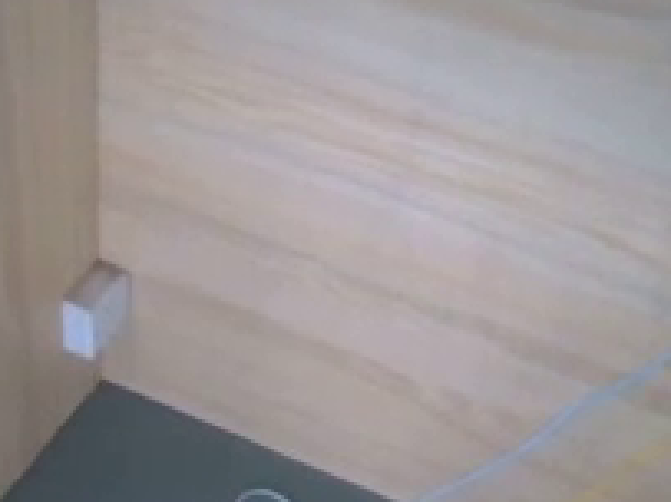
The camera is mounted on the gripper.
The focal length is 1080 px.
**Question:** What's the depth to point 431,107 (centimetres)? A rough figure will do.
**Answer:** It's about 100 centimetres away.

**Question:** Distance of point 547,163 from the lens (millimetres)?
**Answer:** Somewhere near 988 millimetres.

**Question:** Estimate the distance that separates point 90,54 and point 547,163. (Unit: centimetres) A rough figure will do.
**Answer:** Somewhere around 43 centimetres.

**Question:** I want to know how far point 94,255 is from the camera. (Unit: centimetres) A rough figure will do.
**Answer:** 122 centimetres, roughly.

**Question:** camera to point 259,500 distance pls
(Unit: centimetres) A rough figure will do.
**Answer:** It's roughly 127 centimetres from the lens.

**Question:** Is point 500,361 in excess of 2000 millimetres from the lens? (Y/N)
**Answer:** N

